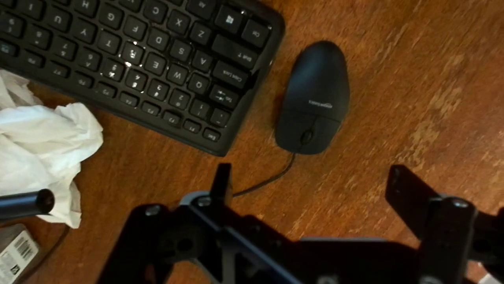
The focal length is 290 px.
For my lab report, what is the width of the black mouse? Report lengths in centimetres. Return JSON.
Answer: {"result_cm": 6.0}
The white tissue is how far from the camera? Report lengths in centimetres. Return JSON.
Answer: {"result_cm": 26.0}
What size is the black mouse along its longest edge? Report lengths in centimetres. Return JSON.
Answer: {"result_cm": 10.6}
Okay, the keyboard versus the table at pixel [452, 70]: which one's closer to the camera? Return JSON.
Answer: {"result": "keyboard"}
